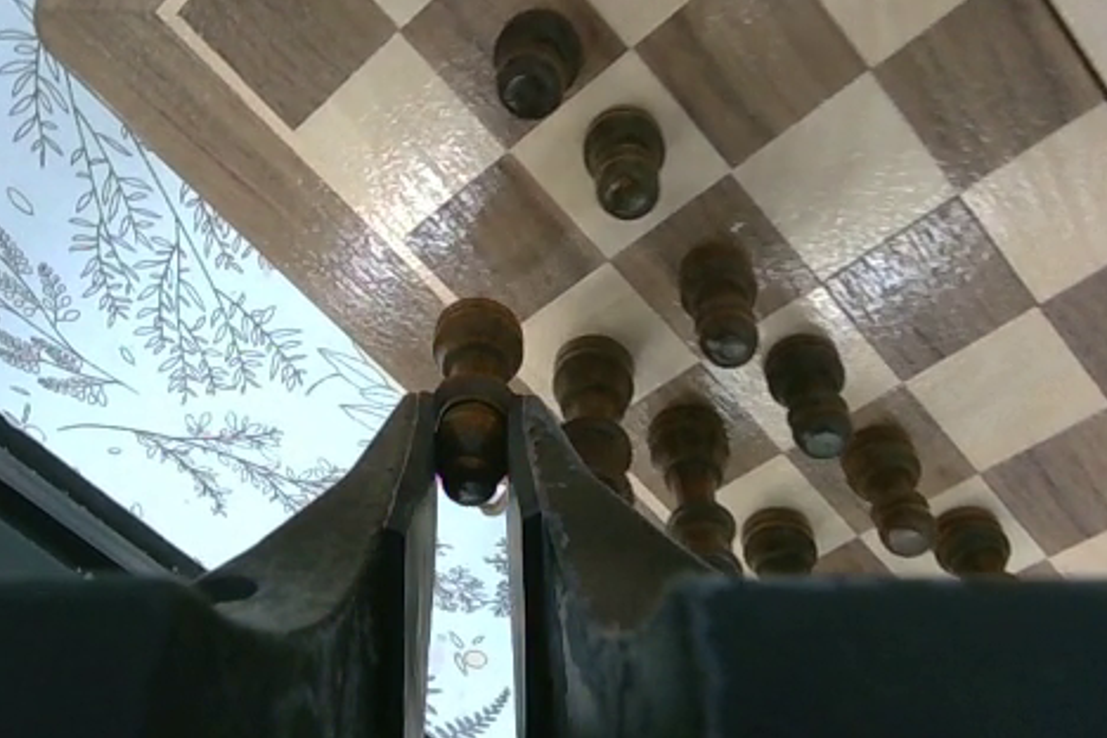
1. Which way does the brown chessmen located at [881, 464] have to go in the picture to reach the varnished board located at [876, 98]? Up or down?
Up.
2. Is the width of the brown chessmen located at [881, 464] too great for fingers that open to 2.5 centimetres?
No.
